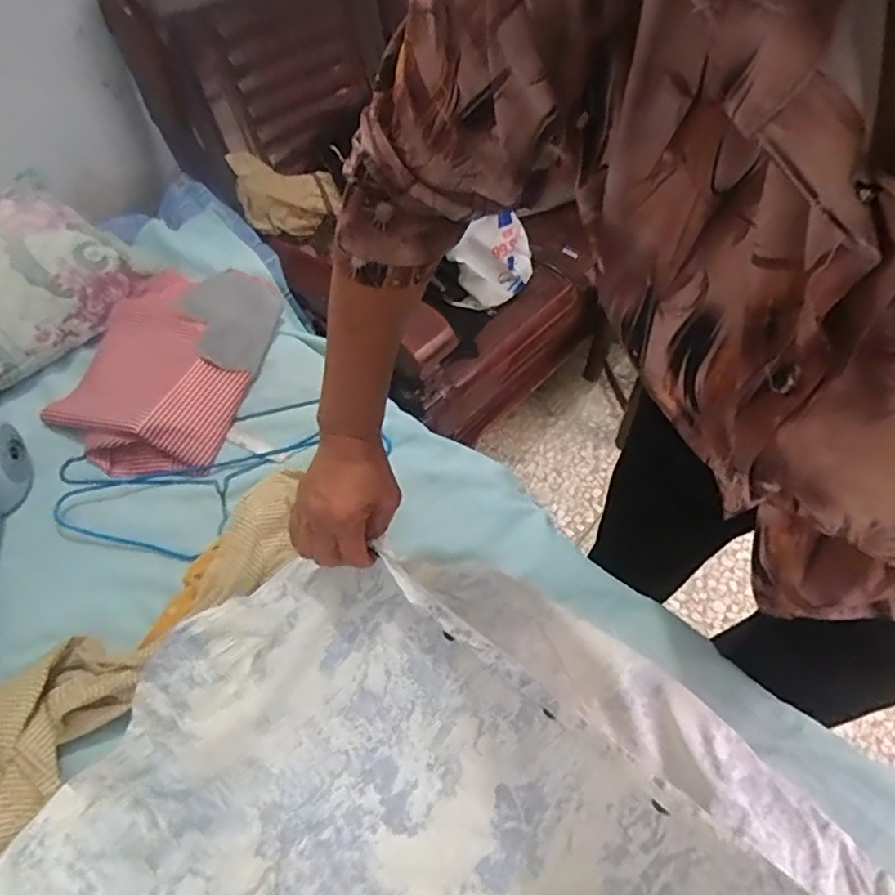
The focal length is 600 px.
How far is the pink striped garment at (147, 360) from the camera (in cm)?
85.7
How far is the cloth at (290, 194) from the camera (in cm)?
119.0
